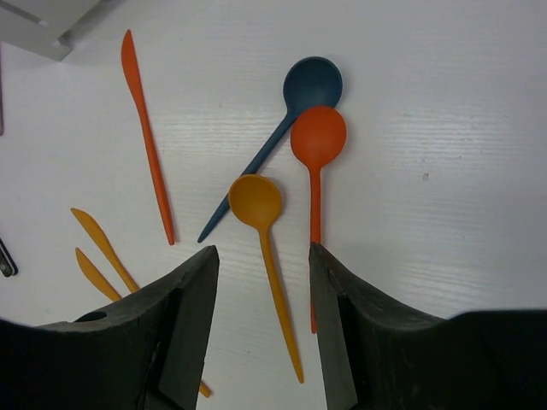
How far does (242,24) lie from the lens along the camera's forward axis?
0.859 ft

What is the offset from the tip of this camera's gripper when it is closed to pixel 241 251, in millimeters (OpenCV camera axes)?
(-23, 17, 132)

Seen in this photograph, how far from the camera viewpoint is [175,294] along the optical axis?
8.9cm

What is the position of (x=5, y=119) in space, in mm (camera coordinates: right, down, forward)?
(-270, -88, 334)

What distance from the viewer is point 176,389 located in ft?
0.28

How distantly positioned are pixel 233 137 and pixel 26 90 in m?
0.22

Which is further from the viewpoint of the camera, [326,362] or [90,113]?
[90,113]

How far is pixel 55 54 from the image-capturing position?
0.30m

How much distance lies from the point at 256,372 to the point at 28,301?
0.26m

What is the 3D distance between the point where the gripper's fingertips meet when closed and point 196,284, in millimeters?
47

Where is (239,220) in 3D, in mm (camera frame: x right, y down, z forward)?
(-29, 11, 279)

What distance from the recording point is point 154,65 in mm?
285

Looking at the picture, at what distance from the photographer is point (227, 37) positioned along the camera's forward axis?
0.27 metres

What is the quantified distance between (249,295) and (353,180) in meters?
0.13

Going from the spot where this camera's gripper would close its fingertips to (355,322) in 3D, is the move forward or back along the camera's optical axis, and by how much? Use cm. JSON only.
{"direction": "back", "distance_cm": 8.0}

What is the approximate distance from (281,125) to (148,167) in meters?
0.13

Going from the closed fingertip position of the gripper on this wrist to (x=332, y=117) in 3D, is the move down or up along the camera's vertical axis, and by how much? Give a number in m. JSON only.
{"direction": "up", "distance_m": 0.083}

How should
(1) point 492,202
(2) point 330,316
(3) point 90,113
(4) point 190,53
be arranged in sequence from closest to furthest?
(2) point 330,316, (1) point 492,202, (4) point 190,53, (3) point 90,113

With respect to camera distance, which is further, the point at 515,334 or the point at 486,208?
the point at 486,208

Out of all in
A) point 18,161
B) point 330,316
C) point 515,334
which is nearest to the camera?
point 515,334

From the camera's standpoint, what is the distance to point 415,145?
0.24 m

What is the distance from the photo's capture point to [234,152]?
274 millimetres

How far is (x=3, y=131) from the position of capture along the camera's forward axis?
33.6 centimetres

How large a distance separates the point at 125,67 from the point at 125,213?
0.13 metres

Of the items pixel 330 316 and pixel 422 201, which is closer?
pixel 330 316

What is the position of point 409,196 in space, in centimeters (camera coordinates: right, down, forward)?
(9.7, -0.8, 24.2)

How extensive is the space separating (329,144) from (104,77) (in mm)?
213
